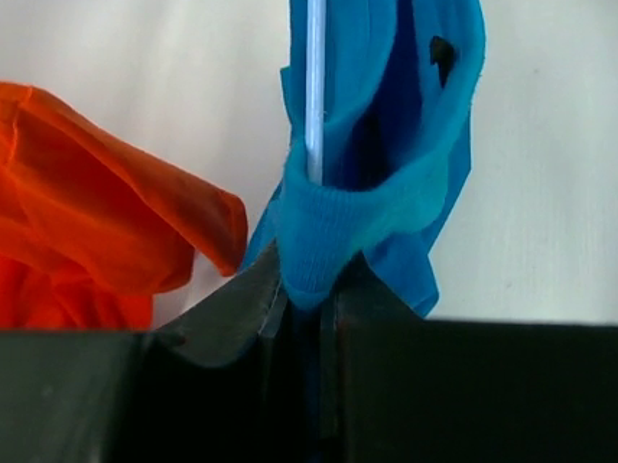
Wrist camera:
- left or right the orange garment at 25,219: left
- end effector to the orange garment at 25,219 axial (millimetres): 80
